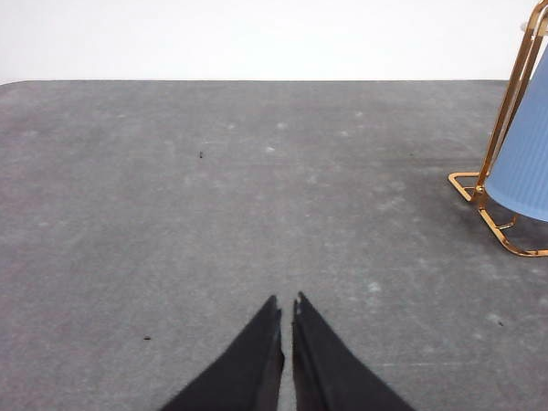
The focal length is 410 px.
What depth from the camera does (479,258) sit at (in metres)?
0.312

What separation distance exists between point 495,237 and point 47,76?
68.5 cm

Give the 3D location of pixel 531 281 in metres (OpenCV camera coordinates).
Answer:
(0.183, 0.054, 0.291)

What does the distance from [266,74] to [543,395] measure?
0.591 m

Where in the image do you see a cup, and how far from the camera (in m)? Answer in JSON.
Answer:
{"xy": [538, 144], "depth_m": 0.273}

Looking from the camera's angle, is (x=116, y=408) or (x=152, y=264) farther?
(x=152, y=264)

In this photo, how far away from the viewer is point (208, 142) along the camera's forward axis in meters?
0.485

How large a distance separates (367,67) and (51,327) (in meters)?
0.600

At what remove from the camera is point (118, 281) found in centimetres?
29.2

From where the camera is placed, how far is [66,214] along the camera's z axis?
36.1cm

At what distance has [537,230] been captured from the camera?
0.341 meters

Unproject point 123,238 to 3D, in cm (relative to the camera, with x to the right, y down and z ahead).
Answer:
(-11.9, 2.6, 33.3)

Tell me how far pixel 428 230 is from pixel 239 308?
6.84 inches

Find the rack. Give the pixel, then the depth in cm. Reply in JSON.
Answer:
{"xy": [511, 100], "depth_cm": 31.8}

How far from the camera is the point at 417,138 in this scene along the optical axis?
19.67 inches

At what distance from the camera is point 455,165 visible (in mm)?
441

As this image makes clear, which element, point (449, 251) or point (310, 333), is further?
point (449, 251)

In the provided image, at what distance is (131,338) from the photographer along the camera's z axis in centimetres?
25.1
